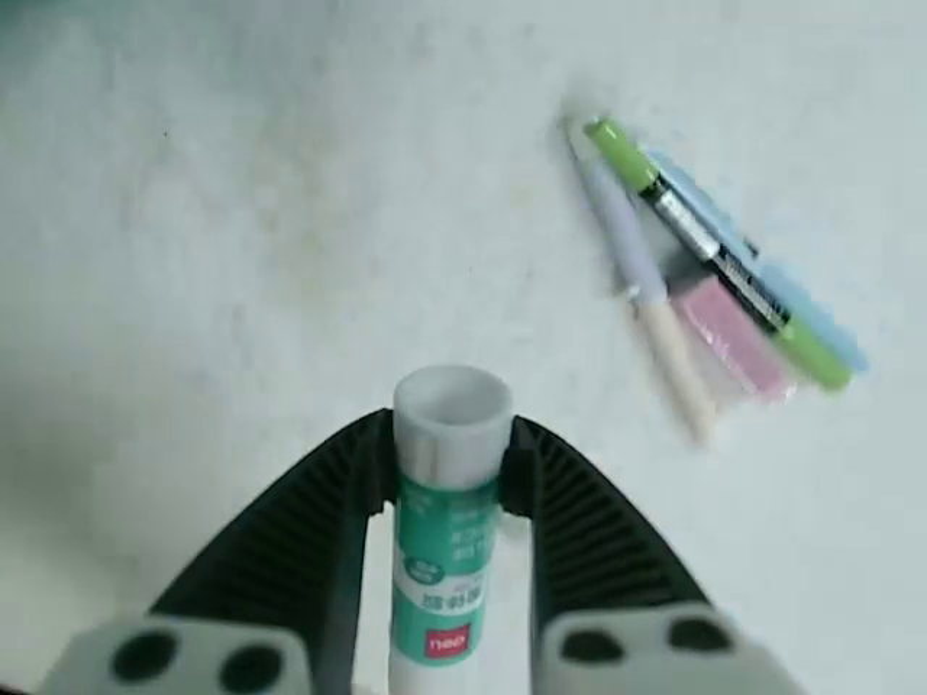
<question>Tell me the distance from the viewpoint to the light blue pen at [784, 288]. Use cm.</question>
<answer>24.0 centimetres</answer>
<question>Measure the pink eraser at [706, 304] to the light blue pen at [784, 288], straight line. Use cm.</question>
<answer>2.9 centimetres</answer>
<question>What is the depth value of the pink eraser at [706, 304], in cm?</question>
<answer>24.0 centimetres</answer>
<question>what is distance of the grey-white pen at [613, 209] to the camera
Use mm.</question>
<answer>230 millimetres</answer>
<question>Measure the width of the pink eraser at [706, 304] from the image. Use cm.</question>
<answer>1.8 centimetres</answer>
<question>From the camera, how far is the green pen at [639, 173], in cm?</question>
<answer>21.9 centimetres</answer>
